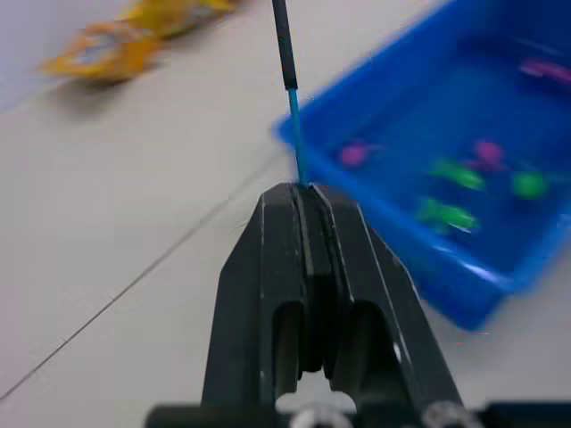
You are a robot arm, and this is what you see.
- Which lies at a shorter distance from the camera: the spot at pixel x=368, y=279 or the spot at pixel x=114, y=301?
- Weighing the spot at pixel x=368, y=279 against the spot at pixel x=114, y=301 for camera distance, the nearer is the spot at pixel x=368, y=279.
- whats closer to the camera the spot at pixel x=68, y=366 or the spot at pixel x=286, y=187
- Of the spot at pixel x=68, y=366 and the spot at pixel x=286, y=187, the lower depth value goes to the spot at pixel x=286, y=187.
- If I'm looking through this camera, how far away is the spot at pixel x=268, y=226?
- Measured from the camera, the spot at pixel x=268, y=226 is 7 centimeters away.
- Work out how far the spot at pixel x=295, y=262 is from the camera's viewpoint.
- From the lens, the spot at pixel x=295, y=262 is about 6 centimeters away.
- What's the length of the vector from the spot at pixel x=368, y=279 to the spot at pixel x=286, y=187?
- The Euclidean distance from the spot at pixel x=368, y=279 to the spot at pixel x=286, y=187 measures 3 centimeters.
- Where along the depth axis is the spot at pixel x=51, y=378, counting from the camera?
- The range from the camera to the spot at pixel x=51, y=378 is 26 centimeters.
